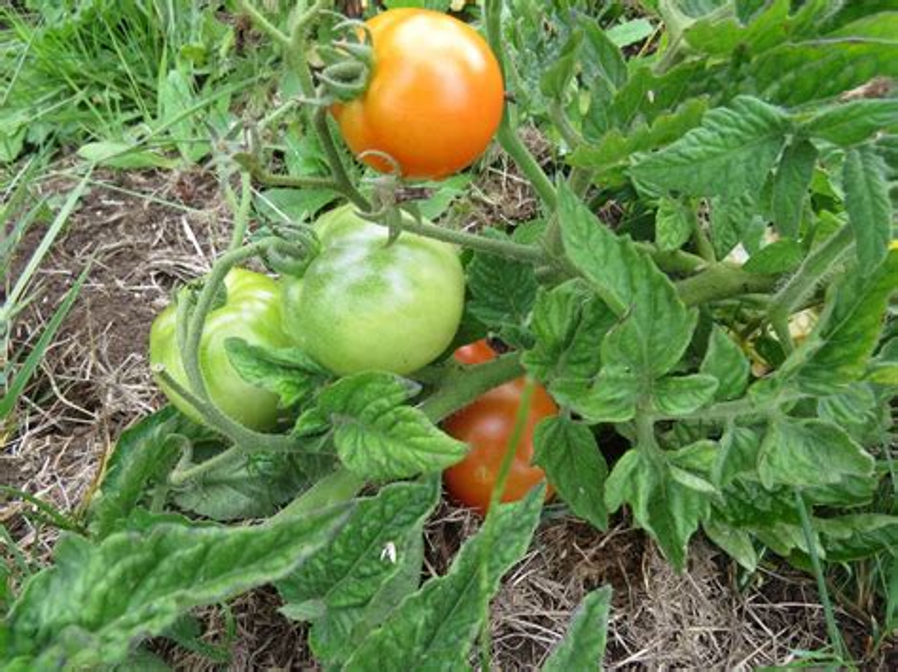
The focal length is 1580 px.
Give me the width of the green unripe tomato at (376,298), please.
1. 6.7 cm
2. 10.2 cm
1. 6.7 cm
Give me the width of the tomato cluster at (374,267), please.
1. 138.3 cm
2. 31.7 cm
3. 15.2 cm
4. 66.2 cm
3. 15.2 cm
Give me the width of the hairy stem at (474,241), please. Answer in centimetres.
0.5 cm.
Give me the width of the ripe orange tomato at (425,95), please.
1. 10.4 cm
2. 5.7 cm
2. 5.7 cm
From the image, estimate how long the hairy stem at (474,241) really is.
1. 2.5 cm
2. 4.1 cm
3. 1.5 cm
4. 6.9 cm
4. 6.9 cm
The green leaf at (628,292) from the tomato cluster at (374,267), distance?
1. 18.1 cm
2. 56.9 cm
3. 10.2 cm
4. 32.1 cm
3. 10.2 cm
